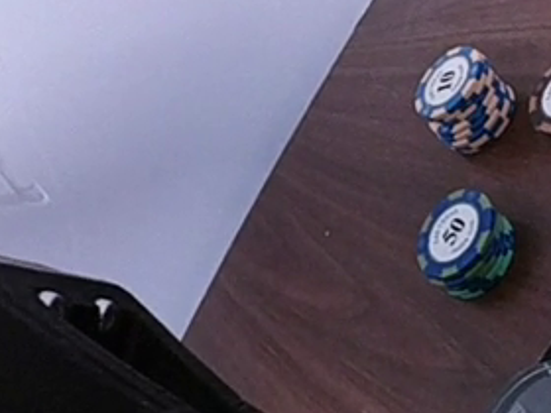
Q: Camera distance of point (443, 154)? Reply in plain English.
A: Roughly 0.322 m.
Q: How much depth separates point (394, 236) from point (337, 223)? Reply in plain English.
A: Point (337, 223) is 0.049 m farther back.
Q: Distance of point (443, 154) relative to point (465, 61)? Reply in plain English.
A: The distance is about 0.050 m.
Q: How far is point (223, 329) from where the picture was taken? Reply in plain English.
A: 0.427 m, roughly.
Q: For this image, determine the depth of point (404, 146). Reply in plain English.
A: About 0.355 m.
